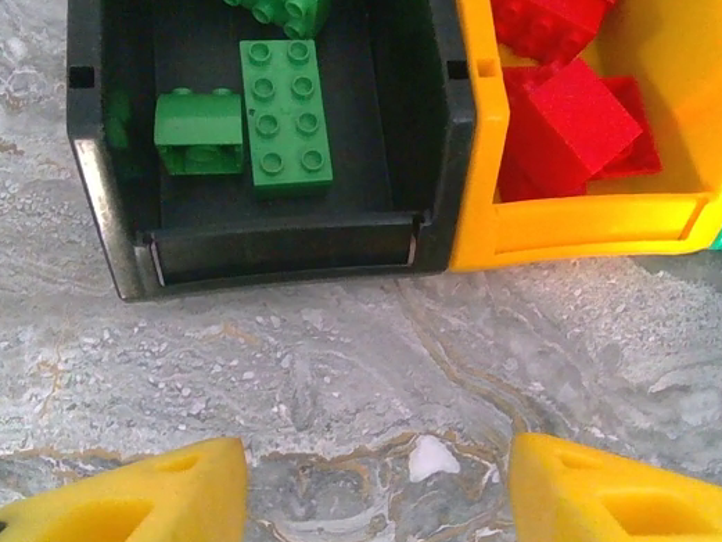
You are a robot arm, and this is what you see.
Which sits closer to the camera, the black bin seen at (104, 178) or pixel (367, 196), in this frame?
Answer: black bin seen at (104, 178)
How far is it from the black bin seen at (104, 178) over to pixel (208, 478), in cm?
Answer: 11.3
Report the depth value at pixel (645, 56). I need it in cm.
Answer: 24.7
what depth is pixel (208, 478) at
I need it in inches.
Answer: 3.0
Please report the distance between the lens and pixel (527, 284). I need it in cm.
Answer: 24.9
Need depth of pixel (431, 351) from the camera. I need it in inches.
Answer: 9.2
